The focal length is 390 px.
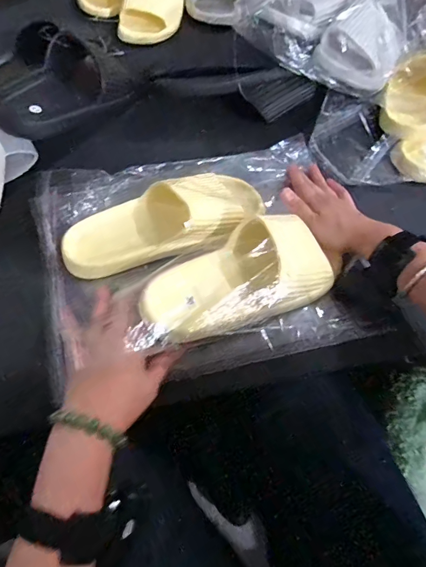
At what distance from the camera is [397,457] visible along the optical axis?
59.9cm

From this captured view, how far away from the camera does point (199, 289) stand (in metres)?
0.42

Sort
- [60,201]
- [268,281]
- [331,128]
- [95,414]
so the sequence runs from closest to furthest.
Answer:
[95,414] < [268,281] < [60,201] < [331,128]

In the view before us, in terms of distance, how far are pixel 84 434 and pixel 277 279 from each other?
0.758 ft

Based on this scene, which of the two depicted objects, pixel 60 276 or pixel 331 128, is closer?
pixel 60 276

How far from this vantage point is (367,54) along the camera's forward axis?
0.52 meters

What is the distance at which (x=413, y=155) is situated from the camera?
0.54 metres

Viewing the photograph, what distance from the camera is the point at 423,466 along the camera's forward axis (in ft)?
2.02

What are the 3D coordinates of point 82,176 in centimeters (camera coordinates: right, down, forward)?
(-17.2, -14.1, 51.3)

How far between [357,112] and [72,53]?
0.41 m

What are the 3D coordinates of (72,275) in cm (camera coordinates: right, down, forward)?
(-16.6, -0.9, 46.0)

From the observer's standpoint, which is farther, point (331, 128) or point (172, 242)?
point (331, 128)

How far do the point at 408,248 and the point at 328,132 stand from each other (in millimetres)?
256

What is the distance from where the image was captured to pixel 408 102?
603mm

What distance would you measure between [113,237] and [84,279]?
0.204ft

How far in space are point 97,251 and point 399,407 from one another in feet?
1.70

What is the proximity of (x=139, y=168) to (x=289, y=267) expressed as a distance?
0.26m

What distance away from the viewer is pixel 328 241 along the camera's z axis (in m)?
0.45

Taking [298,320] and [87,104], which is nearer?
[298,320]

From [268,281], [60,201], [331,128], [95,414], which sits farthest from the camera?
[331,128]

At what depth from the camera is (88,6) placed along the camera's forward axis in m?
0.74

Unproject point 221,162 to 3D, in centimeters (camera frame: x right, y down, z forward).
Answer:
(1.3, -17.2, 54.8)

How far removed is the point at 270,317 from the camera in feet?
1.34
